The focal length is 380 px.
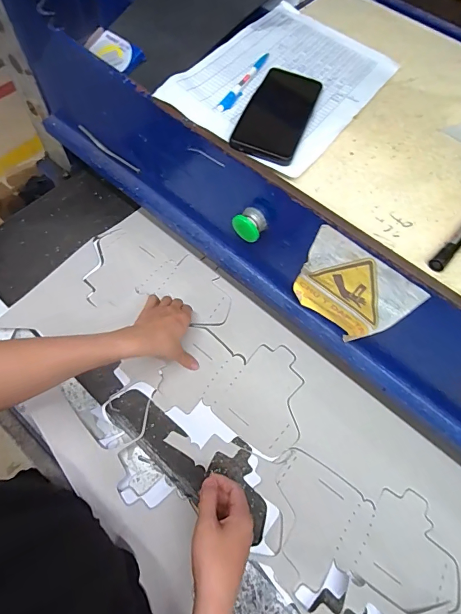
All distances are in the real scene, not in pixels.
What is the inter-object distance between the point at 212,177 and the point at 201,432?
15.31 inches

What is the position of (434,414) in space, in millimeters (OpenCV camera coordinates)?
(268, 140, 507)

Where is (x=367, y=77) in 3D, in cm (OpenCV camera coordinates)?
(19.1, -32.1, 50.5)

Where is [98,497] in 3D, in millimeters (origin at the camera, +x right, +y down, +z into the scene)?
(-191, 275, 572)

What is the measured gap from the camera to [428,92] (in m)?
0.504

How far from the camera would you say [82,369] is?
0.486 m

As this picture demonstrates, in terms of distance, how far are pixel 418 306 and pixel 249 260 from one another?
25.5 centimetres

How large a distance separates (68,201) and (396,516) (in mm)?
822

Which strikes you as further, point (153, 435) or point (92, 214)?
point (92, 214)

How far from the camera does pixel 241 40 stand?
1.702ft

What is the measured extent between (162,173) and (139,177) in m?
0.051

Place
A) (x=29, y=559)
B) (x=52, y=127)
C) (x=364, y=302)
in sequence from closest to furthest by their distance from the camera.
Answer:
(x=29, y=559), (x=364, y=302), (x=52, y=127)

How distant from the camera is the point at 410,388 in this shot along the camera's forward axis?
0.510 m

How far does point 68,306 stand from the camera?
680mm

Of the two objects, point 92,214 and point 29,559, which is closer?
point 29,559

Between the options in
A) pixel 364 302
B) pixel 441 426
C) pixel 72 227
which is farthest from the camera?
pixel 72 227

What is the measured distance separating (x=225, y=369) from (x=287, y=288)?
0.627 feet

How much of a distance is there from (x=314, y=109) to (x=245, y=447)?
0.496 meters

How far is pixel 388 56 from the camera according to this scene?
53.5 centimetres

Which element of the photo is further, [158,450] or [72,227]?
[72,227]

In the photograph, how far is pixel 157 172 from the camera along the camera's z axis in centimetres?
58.6

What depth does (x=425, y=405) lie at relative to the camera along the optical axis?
0.508 meters

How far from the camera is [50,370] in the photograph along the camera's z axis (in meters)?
0.450
